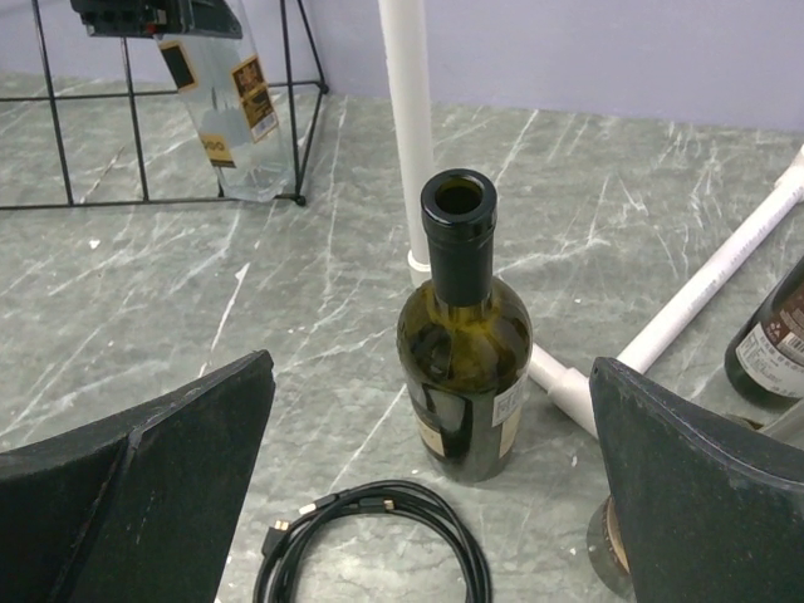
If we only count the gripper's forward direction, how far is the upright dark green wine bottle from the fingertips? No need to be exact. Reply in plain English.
Estimated 7cm.

